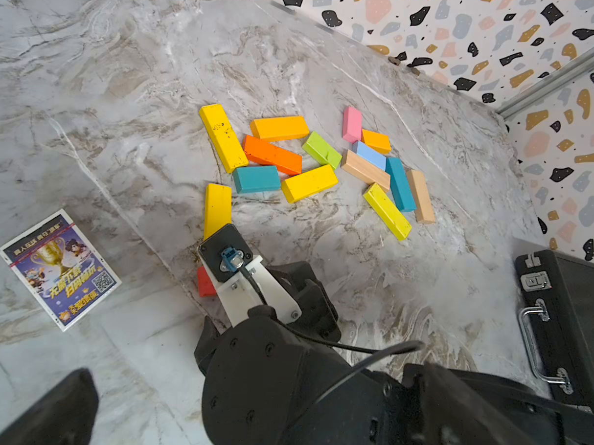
- How far forward until the jaws are level with the teal block at 254,179?
- 33 cm.
- How far does the TCP still need to travel forward to reach the level of the yellow bar at 319,179?
- 37 cm.
- Is the yellow bar at 319,179 located on the left relative to the gripper in this image?
- Nope.
- How far is the fingertip position from the yellow block at 215,120?
- 37 cm.
- am I lined up on the teal block at 254,179 to within 3.9 cm
- Nope.
